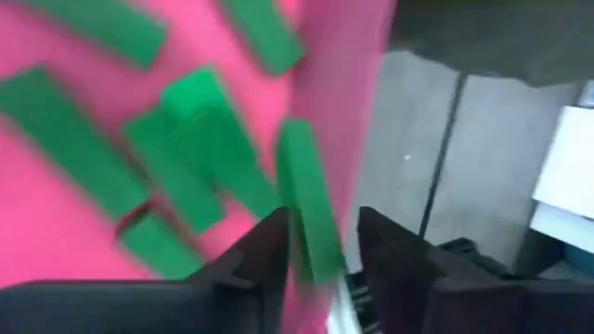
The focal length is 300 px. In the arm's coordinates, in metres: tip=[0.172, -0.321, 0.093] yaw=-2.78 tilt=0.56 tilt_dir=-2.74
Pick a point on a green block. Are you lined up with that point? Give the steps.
Green block: pixel (311, 218)
Spot straight below the gripper: (326, 221)
Offset right in the picture ≈ -0.007 m
Offset up in the picture ≈ 0.004 m
Picture right, in the arm's axes = (cos(yaw), sin(yaw)) = (cos(-2.78), sin(-2.78)) = (-0.935, -0.354)
Picture up, in the arm's axes = (-sin(yaw), cos(yaw)) = (0.354, -0.935)
Move = offset right · picture right + offset up · picture up = -0.007 · (-0.935, -0.354) + 0.004 · (0.354, -0.935) = (0.008, -0.001) m
Target = tip + move = (0.172, -0.321) + (0.008, -0.001) = (0.180, -0.322) m
Length of the move = √(0.008² + (-0.001)²) = 0.008 m
Lined up (within 0.02 m)? 0.008 < 0.02, so yes
